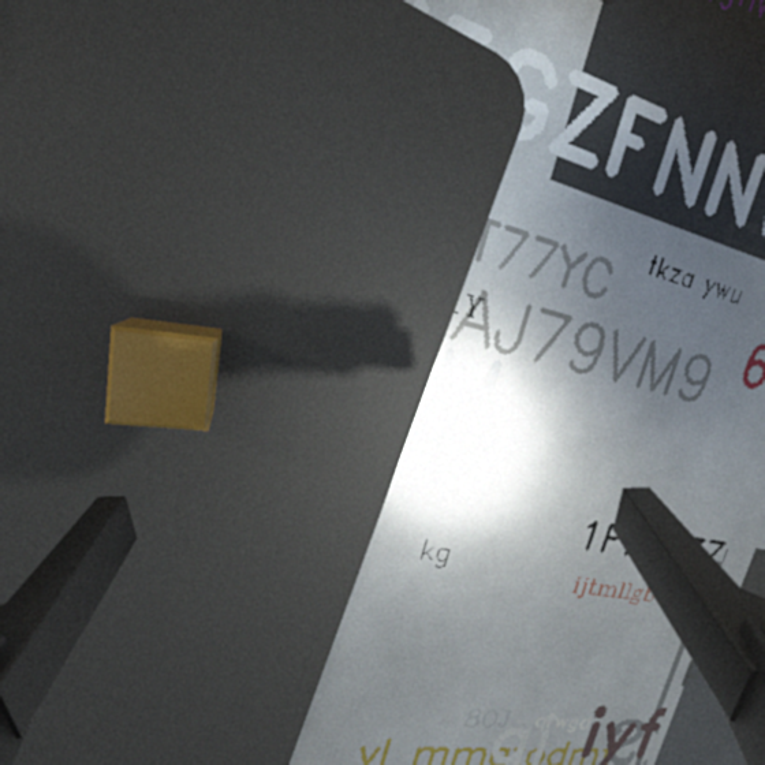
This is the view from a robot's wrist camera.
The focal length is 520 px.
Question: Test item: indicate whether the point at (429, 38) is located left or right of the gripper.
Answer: right

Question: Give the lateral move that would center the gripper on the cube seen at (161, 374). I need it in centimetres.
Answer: left by 5 cm

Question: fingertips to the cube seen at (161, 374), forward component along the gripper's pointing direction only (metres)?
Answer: approx. 0.03 m

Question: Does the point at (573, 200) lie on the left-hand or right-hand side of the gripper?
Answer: right

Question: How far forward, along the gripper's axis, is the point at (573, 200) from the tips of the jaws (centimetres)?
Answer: approx. 9 cm

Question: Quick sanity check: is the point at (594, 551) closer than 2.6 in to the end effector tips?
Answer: no

